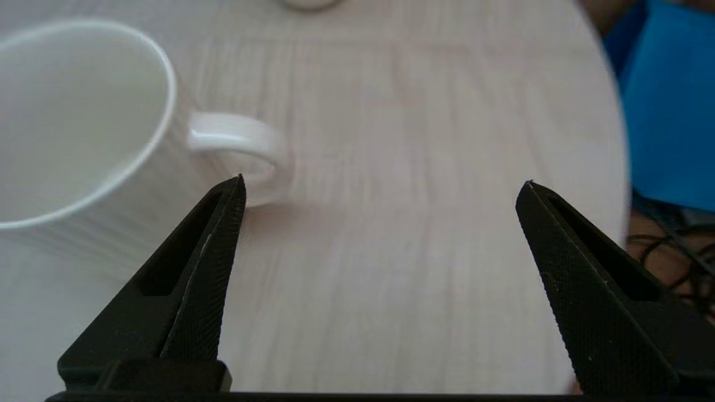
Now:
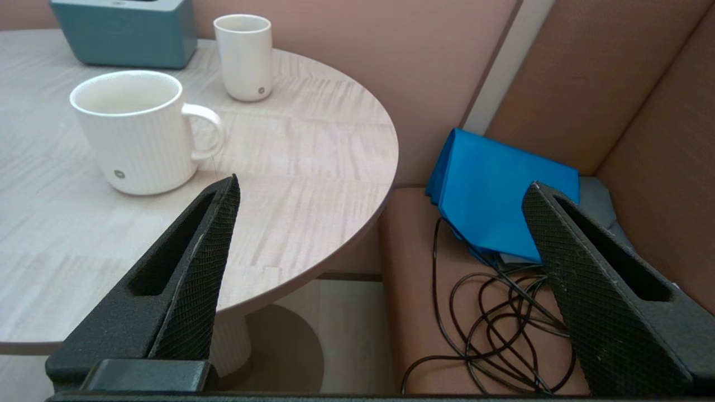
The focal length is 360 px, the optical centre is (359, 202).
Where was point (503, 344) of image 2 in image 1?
hidden
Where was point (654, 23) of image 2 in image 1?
out of view
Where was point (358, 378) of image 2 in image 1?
hidden
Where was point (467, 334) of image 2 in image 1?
hidden
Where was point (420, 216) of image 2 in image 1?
hidden
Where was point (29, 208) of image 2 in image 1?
out of view
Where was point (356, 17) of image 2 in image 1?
out of view
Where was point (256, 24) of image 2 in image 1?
out of view
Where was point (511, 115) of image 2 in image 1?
out of view
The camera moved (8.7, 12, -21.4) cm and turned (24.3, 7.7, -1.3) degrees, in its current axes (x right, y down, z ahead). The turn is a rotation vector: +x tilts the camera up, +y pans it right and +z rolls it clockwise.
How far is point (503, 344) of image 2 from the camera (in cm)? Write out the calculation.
Match in image 1: hidden, so can't triangulate
Estimated depth ≈ 58.3 cm
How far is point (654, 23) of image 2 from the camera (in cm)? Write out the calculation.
Match in image 1: out of view, so can't triangulate
Estimated depth ≈ 58.2 cm
